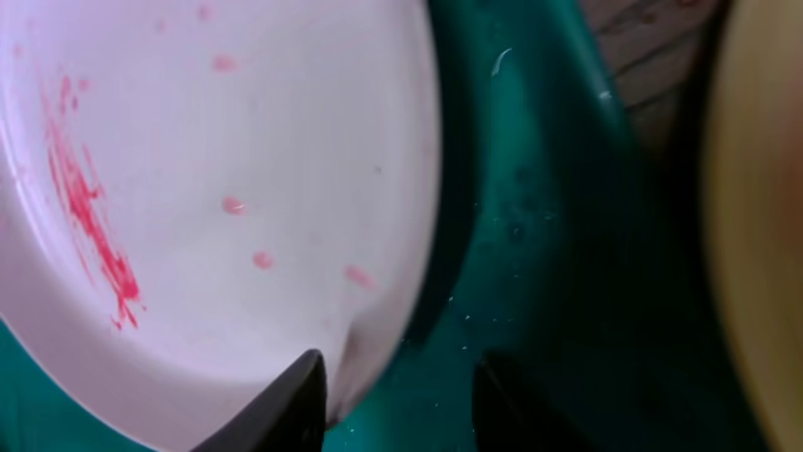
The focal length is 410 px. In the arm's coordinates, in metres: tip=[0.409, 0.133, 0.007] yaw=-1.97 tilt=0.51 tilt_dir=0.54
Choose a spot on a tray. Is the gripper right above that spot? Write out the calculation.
Tray: pixel (540, 226)
Going straight down, the gripper lands at: (411, 358)
Gap right in the image ≈ 0.028 m
Gap up in the image ≈ 0.036 m
Image right, in the arm's axes = (cos(yaw), sin(yaw)) = (cos(-1.97), sin(-1.97)) = (-0.389, -0.921)
Image up, in the arm's axes = (-sin(yaw), cos(yaw)) = (0.921, -0.389)
Move = gap right × image right + gap up × image up = 0.028 × (-0.389, -0.921) + 0.036 × (0.921, -0.389) = (0.022, -0.040) m
Goal = tip + move = (0.409, 0.133) + (0.022, -0.040) = (0.431, 0.093) m
Distance to move = √(0.022² + (-0.040)²) = 0.046 m
Lined up (within 0.02 m)? 0.046 ≥ 0.02, so no
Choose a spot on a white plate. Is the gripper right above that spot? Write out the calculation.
White plate: pixel (215, 188)
Going straight down, the gripper lands at: (411, 358)
Gap right in the image ≈ -0.056 m
Gap up in the image ≈ 0.041 m
Image right, in the arm's axes = (cos(yaw), sin(yaw)) = (cos(-1.97), sin(-1.97)) = (-0.389, -0.921)
Image up, in the arm's axes = (-sin(yaw), cos(yaw)) = (0.921, -0.389)
Move = gap right × image right + gap up × image up = -0.056 × (-0.389, -0.921) + 0.041 × (0.921, -0.389) = (0.060, 0.036) m
Goal = tip + move = (0.409, 0.133) + (0.060, 0.036) = (0.469, 0.169) m
Distance to move = √(0.060² + 0.036²) = 0.070 m
Lined up (within 0.02 m)? 0.070 ≥ 0.02, so no
